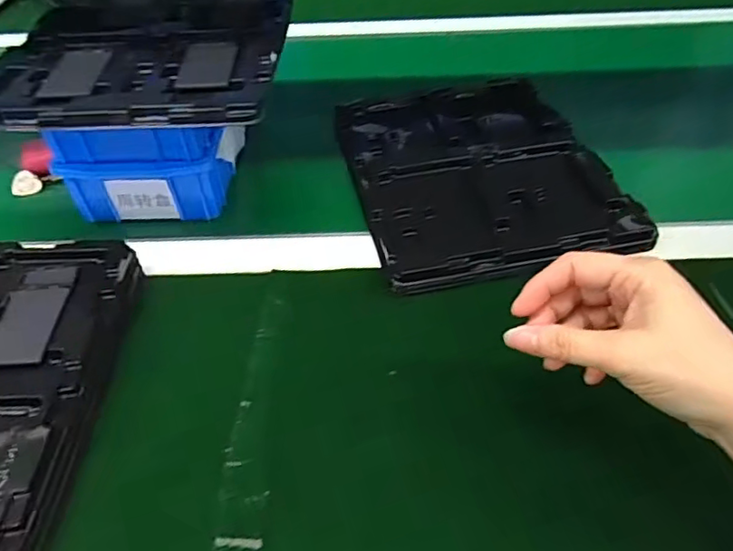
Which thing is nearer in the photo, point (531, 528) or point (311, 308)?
point (531, 528)

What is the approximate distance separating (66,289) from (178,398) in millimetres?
118

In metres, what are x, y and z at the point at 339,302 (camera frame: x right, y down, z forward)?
(-0.020, 0.020, 0.434)

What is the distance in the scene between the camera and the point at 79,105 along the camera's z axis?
1.314 feet

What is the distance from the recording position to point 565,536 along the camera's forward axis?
33.8cm

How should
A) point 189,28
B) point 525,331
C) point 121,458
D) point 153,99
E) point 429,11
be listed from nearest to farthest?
point 525,331
point 121,458
point 153,99
point 189,28
point 429,11

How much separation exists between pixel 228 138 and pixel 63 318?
0.232 metres

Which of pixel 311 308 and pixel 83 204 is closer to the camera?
pixel 311 308

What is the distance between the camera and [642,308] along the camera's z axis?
28.2 centimetres

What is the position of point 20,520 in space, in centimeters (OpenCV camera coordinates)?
(-17.8, 12.6, 30.4)

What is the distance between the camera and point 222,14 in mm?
516

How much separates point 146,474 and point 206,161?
0.254 metres

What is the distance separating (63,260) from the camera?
44.1 cm

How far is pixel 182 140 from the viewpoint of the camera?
46.6 centimetres

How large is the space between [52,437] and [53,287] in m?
0.123

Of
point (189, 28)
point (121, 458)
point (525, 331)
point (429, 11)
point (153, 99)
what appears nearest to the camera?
point (525, 331)

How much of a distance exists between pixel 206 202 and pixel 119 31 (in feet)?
0.534

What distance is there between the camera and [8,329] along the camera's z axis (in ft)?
1.282

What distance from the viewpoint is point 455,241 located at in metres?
0.471

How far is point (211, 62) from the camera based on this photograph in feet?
1.464

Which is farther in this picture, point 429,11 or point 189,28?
point 429,11

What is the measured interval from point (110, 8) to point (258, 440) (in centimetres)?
42.1

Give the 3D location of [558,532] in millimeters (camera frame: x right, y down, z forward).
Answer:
(113, 151, 341)
